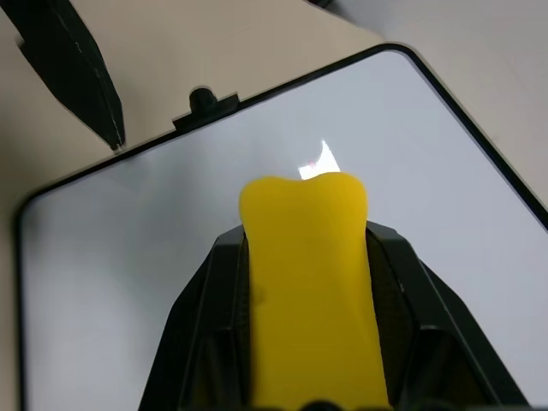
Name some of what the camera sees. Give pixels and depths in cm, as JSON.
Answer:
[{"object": "eraser", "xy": [309, 282], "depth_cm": 8.4}]

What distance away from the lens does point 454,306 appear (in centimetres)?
6.5

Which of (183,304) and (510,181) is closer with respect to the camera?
(183,304)

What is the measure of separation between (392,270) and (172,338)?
0.152ft

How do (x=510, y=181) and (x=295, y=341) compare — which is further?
(x=510, y=181)

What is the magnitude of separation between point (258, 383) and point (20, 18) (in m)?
0.146

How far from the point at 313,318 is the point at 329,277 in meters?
0.011

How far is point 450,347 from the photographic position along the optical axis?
6.1 cm

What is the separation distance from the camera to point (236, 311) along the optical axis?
0.064 m

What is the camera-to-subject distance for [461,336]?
2.39 inches

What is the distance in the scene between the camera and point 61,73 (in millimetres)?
132

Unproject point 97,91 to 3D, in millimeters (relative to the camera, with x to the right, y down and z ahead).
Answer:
(-69, -45, 133)

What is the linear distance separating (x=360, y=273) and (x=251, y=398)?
3.9 centimetres

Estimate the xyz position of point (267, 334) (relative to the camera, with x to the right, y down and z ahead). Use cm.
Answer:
(0.0, 3.0, 7.9)

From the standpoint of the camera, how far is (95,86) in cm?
13.3

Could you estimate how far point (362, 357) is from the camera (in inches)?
2.97

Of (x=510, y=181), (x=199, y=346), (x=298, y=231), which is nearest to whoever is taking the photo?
(x=199, y=346)

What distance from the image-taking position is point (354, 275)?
0.278ft
